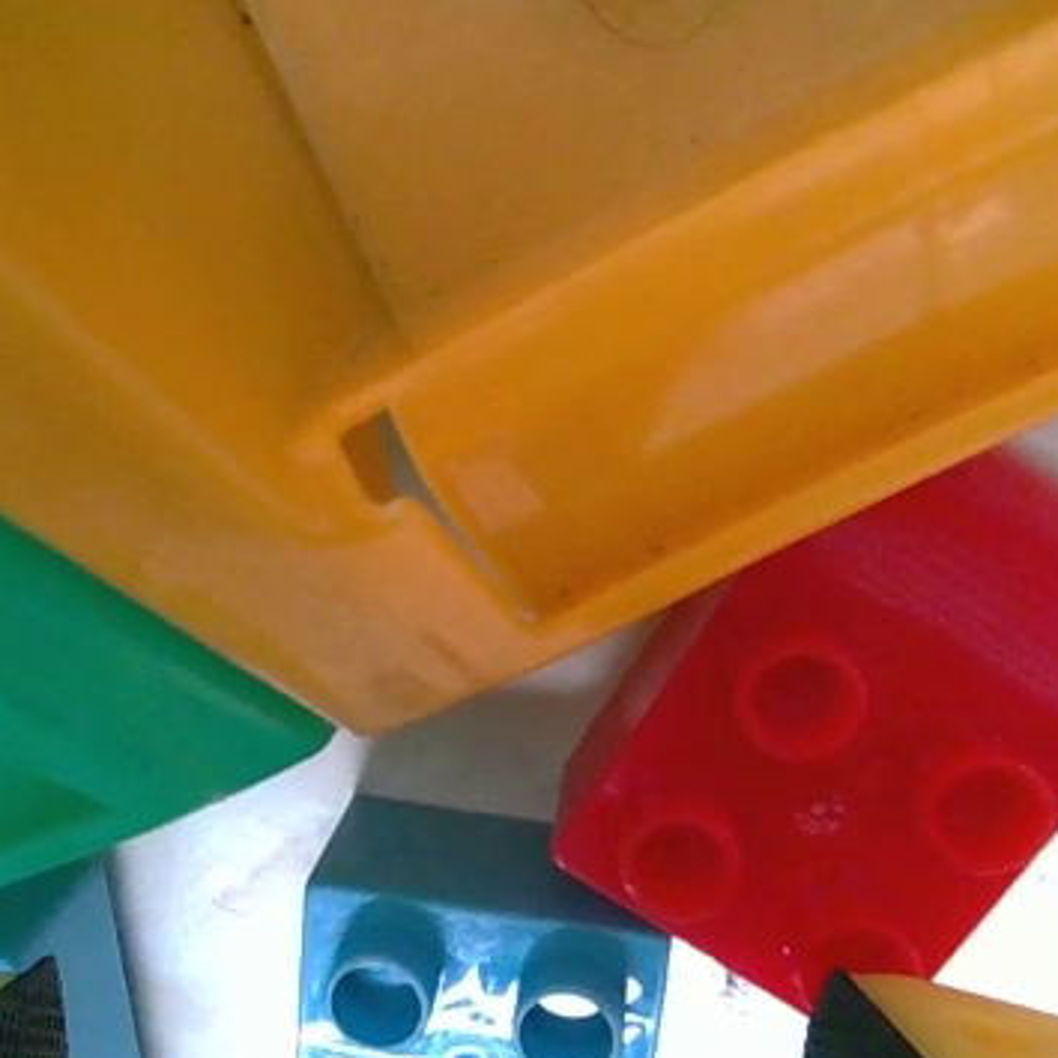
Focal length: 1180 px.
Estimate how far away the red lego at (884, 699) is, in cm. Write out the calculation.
Physical size: about 4.7 cm
Opposite edges: (706, 951), (1044, 473)
Apparent size = sqrt((1044 - 706)^2 + (951 - 473)^2) = 585 px
Depth = focal length * physical size / apparent size = 1180 * 4.7 / 585 = 9.5 cm
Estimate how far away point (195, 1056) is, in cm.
13.1
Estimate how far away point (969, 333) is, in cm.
6.4
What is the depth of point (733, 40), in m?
0.098
